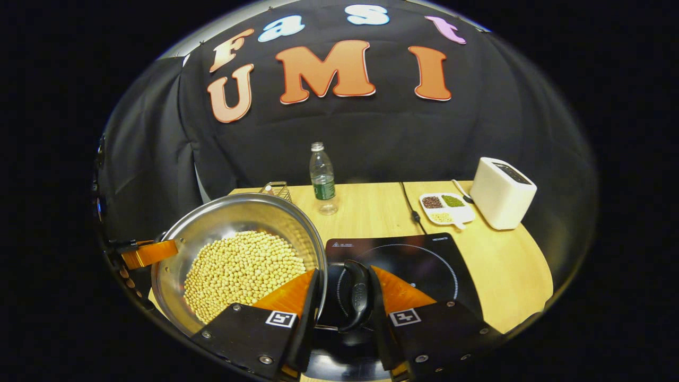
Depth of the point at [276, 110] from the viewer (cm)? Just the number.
55.6
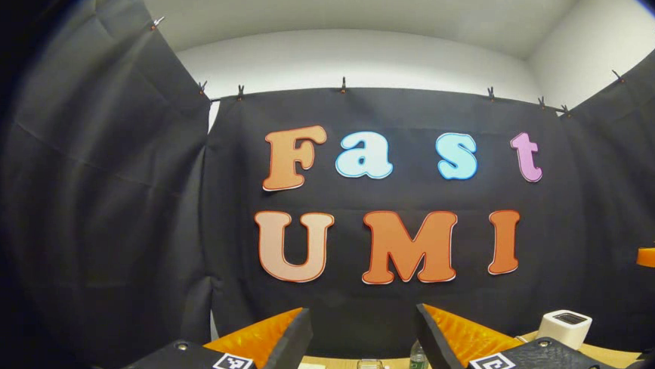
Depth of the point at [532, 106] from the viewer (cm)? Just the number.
90.3
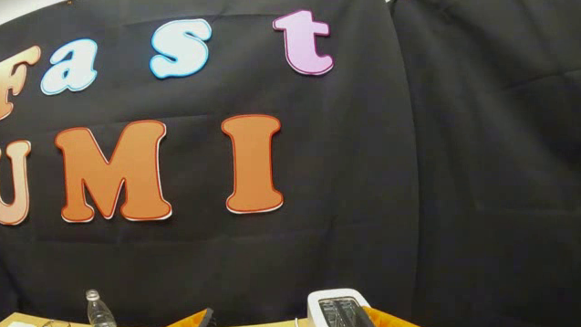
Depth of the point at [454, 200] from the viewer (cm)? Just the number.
76.2
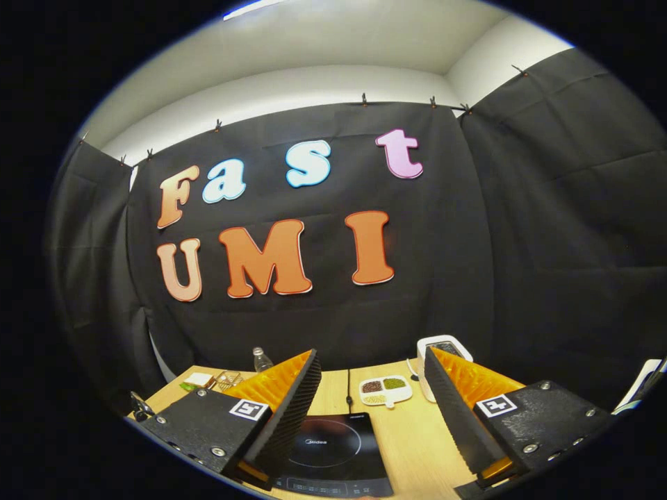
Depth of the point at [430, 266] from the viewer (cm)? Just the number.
78.8
